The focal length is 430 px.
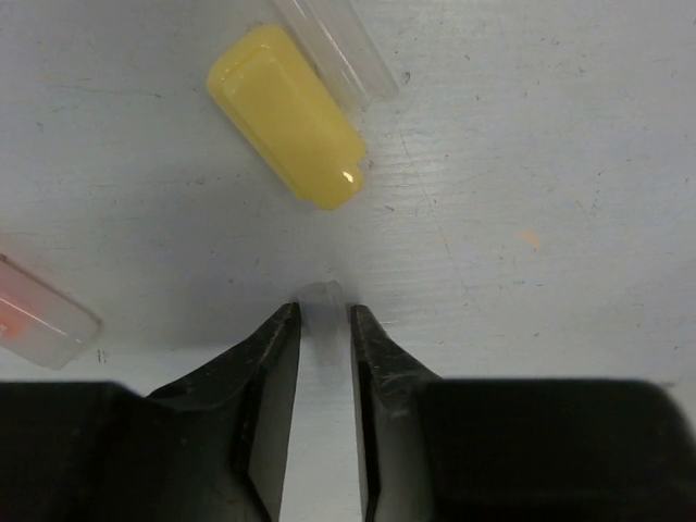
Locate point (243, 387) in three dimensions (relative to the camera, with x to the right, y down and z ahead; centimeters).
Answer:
(-1.7, 2.2, 7.6)

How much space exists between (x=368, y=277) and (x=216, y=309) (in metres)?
0.053

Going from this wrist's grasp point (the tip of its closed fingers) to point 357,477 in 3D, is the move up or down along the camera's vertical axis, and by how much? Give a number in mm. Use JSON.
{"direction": "down", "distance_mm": 84}

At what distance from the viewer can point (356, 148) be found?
0.111 m

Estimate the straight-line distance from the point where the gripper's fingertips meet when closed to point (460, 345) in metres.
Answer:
0.056

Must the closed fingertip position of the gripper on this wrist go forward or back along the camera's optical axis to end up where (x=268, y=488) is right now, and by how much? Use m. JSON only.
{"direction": "back", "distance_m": 0.053}

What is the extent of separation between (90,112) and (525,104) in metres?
0.120

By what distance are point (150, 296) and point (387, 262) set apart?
80 millimetres

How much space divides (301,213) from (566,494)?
111 mm

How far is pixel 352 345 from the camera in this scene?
5.97 inches

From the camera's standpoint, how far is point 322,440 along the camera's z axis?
0.186 meters

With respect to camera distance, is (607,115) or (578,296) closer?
(607,115)

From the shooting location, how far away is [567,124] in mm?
125

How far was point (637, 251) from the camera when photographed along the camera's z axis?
0.495ft

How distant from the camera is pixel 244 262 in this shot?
0.139 metres

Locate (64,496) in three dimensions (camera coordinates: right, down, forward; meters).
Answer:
(-0.021, 0.018, 0.033)

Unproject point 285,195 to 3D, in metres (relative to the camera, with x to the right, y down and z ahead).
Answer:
(-0.016, -0.021, 0.129)

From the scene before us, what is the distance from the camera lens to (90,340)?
147 mm

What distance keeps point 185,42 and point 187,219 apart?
0.048 m

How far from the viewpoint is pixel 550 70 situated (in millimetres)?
117

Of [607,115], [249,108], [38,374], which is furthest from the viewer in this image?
[38,374]

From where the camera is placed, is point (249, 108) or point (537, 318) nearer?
point (249, 108)

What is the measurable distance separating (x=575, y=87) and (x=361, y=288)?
0.088m

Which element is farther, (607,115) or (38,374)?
(38,374)

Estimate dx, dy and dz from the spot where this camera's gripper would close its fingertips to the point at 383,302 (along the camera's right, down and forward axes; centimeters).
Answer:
(2.1, -0.3, 0.2)

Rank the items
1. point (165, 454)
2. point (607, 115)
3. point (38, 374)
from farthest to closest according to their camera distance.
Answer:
point (38, 374) → point (607, 115) → point (165, 454)

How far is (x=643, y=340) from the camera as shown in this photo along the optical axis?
6.82 inches
